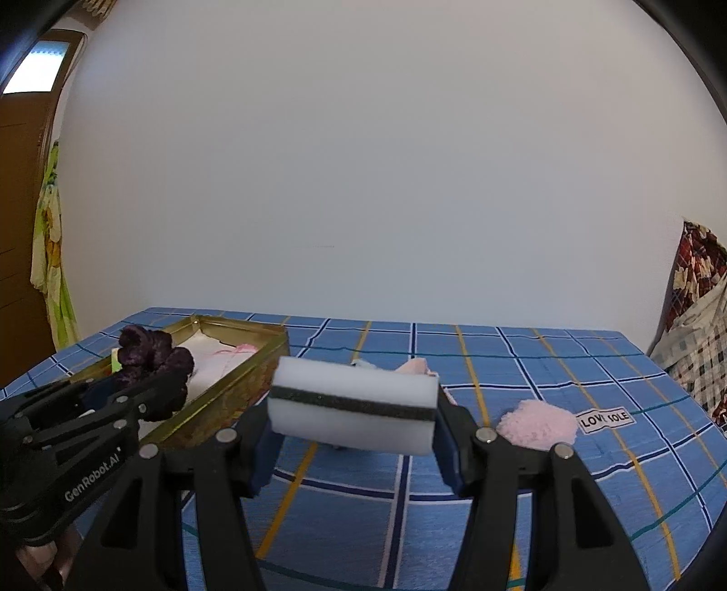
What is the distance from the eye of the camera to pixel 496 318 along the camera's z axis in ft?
1.552

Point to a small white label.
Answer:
(607, 421)

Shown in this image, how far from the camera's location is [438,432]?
86 millimetres

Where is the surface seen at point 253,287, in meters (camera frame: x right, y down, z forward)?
(-0.208, -0.039, 0.534)

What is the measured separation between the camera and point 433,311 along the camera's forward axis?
488 millimetres

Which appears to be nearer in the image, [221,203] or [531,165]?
[531,165]

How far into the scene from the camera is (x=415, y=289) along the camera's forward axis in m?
0.481

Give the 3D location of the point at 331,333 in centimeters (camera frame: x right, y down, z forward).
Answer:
(-4.3, 4.4, 45.9)

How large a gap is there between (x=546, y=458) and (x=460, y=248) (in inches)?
16.71

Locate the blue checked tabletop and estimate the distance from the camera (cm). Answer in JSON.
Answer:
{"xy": [568, 373], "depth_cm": 30.5}

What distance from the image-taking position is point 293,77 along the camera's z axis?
375 millimetres

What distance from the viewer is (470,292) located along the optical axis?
466mm

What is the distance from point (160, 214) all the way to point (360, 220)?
0.477 meters

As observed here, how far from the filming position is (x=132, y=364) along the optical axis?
0.416 ft

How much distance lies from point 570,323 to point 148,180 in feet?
3.307

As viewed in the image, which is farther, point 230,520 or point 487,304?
point 487,304

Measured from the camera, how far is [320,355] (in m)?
0.385

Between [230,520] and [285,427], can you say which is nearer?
[230,520]

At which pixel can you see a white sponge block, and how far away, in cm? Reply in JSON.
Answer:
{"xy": [355, 405], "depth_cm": 8.2}

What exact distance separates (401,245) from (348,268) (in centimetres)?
10.2
